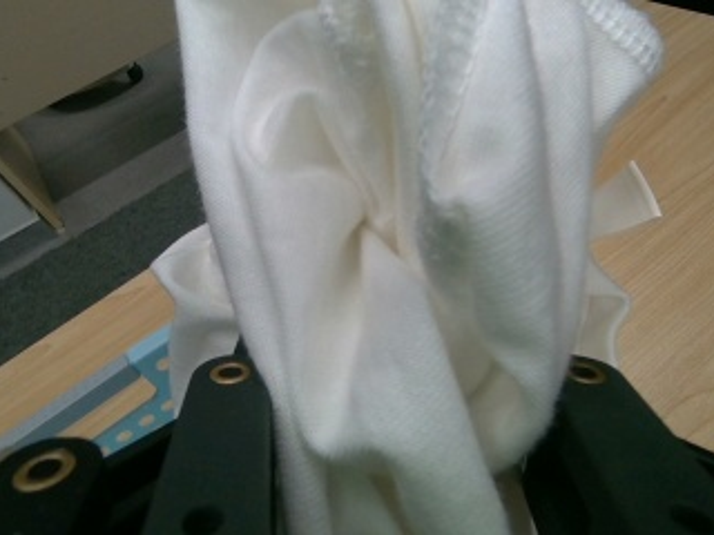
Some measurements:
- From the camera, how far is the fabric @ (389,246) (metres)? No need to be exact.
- The fabric @ (389,246) sits 0.08 m from the camera.
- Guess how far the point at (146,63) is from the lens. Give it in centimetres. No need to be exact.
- The camera is separated from the point at (146,63) by 189 cm.
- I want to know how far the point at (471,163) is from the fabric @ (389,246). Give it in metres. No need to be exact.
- The distance of the point at (471,163) from the fabric @ (389,246) is about 0.02 m.
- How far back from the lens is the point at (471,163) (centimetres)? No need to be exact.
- From where the picture was taken, the point at (471,163) is about 6 cm away.
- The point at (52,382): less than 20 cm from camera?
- No
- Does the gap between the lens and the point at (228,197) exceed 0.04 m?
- Yes
